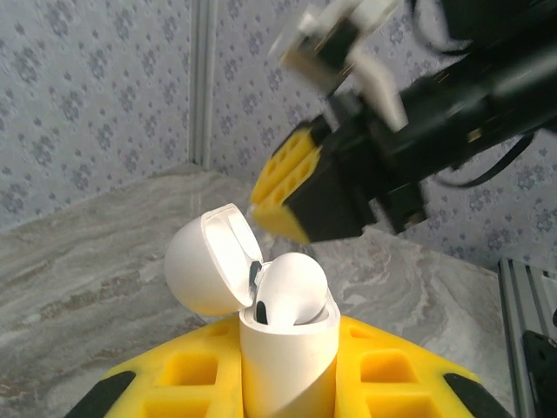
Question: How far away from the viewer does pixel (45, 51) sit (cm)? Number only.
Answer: 50.9

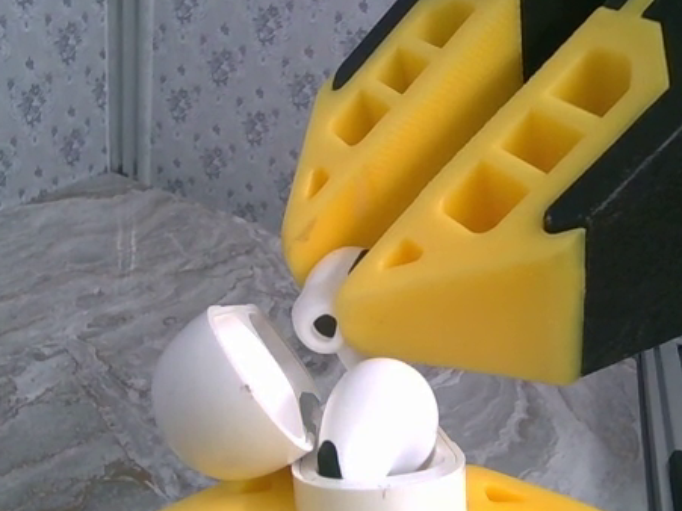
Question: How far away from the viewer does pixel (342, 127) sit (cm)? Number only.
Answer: 11.5

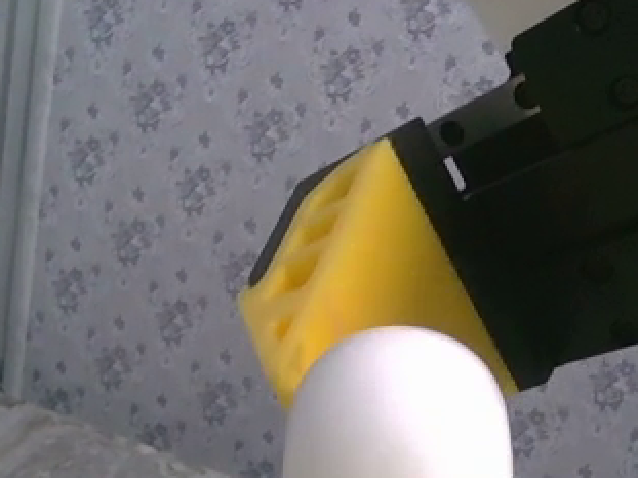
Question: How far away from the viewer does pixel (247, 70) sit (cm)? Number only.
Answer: 73.3

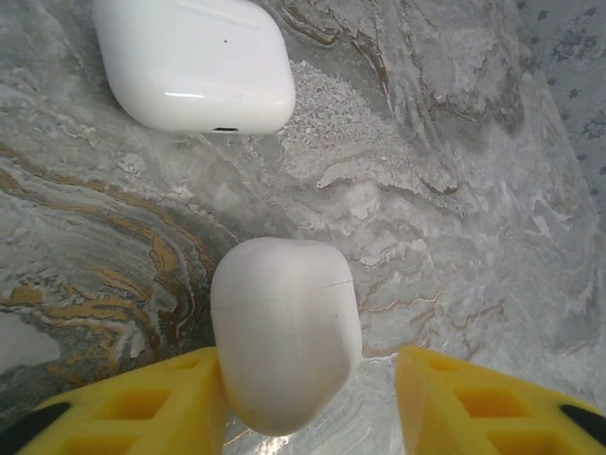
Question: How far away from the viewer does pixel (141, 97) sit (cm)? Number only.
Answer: 9.4

